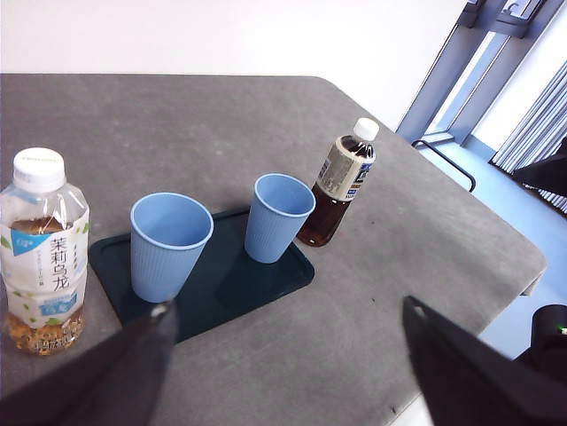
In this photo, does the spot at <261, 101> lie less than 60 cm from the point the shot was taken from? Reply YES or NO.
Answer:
NO
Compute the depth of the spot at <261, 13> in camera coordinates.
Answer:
It's roughly 94.7 cm from the lens.
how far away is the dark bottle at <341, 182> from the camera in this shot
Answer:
55.6 cm, roughly.
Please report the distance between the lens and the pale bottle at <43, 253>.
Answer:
I'd estimate 30.3 cm.
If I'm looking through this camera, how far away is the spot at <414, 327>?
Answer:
Estimated at 10.9 cm.
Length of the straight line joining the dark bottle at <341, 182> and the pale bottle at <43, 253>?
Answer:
They're about 36.7 cm apart.
